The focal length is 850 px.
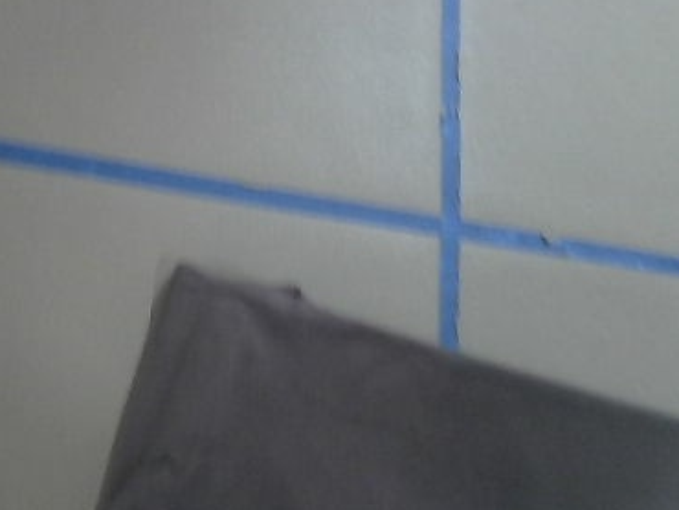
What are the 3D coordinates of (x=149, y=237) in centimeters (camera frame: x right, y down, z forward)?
(-8.2, -0.8, 36.4)

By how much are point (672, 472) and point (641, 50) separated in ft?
0.735

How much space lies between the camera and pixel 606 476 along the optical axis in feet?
1.285

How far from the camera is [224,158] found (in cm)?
38.6

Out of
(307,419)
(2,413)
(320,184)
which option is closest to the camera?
(2,413)

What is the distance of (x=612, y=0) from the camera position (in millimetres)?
481

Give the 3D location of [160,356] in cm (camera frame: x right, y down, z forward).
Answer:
(-7.4, 4.2, 34.9)

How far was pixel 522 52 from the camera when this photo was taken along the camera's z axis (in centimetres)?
45.2

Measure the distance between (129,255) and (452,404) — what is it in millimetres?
156

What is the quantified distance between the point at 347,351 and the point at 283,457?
2.15 inches

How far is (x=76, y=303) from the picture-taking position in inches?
13.65

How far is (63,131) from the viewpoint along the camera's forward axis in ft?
1.207

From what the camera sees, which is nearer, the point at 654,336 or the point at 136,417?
the point at 136,417

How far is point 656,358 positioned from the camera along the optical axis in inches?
16.47

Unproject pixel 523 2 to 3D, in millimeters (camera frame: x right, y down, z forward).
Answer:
(97, -133, 463)

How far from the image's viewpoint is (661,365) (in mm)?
418

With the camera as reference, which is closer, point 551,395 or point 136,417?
point 136,417

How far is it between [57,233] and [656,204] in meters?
0.295

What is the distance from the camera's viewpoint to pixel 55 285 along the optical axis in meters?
0.347

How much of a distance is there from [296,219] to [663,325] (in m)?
0.188

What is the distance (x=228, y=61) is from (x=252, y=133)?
0.037m

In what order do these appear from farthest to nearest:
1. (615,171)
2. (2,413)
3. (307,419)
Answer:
(615,171) → (307,419) → (2,413)

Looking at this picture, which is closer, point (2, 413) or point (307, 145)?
point (2, 413)
